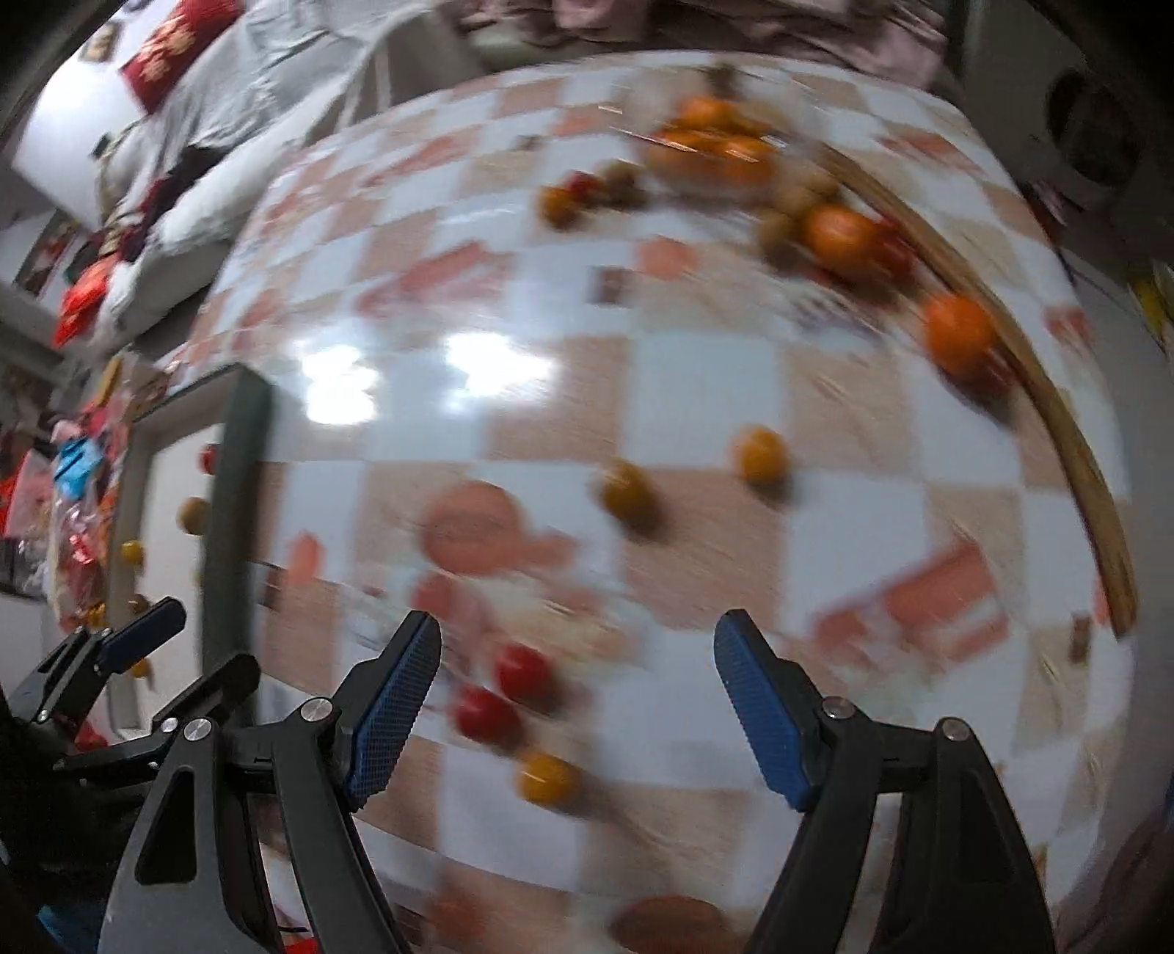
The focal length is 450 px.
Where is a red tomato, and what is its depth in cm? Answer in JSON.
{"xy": [523, 671], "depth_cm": 15.5}
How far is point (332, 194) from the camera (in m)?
0.314
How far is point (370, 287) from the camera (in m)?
0.252
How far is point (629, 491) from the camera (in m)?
0.164
